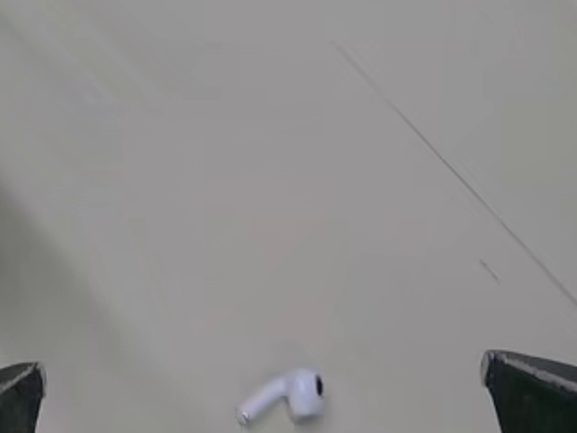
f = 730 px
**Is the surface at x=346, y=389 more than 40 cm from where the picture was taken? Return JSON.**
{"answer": false}

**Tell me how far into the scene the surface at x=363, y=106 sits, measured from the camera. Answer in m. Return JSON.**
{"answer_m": 0.329}

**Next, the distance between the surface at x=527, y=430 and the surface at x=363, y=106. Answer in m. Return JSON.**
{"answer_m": 0.248}

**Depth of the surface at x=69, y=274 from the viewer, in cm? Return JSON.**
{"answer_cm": 24.4}

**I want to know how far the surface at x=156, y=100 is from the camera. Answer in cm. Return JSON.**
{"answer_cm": 29.7}

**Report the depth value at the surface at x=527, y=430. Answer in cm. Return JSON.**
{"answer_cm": 9.2}

